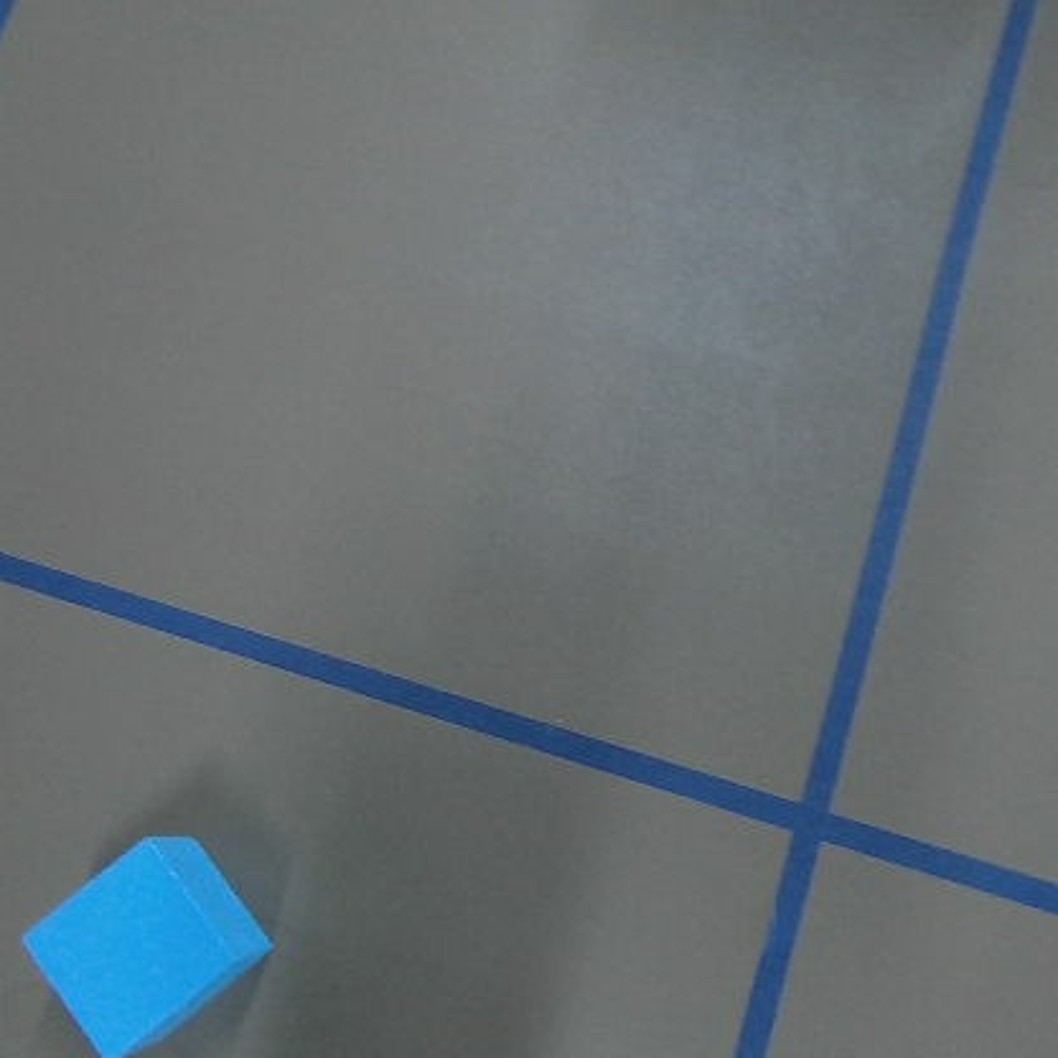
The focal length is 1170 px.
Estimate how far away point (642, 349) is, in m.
0.447
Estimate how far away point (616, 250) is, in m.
0.455
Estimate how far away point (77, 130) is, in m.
0.474
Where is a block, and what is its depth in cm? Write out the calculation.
Pixel: (156, 934)
Endpoints: (96, 878), (195, 1010)
Size in pixels = √((195 - 96)² + (1010 - 878)²) = 165 px
True size ≈ 5.0 cm
Distance = focal length × true size / size in pixels = 1170 × 5.0 / 165 = 35.5 cm
